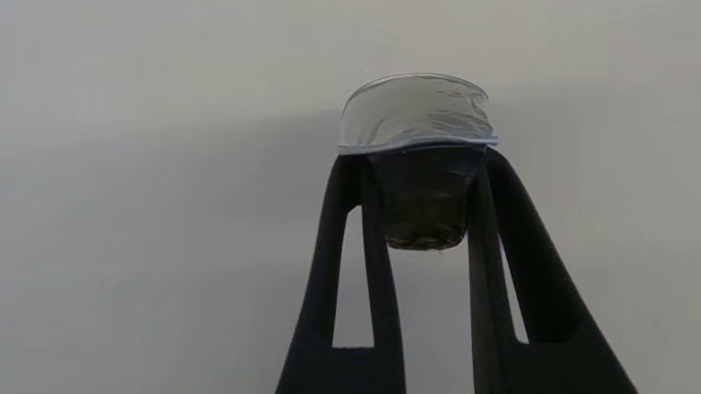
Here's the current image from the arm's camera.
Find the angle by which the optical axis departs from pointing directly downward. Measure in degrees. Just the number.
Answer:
15
